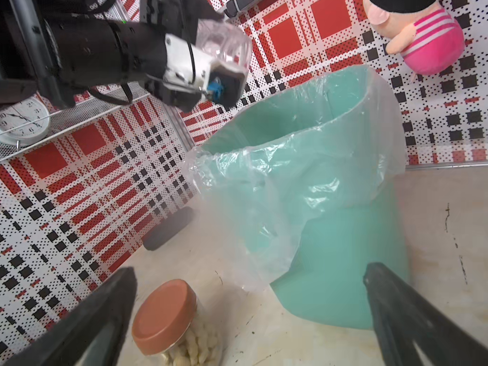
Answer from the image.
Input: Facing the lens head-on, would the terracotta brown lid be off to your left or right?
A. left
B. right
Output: B.
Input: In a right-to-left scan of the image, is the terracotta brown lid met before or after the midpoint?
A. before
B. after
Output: B.
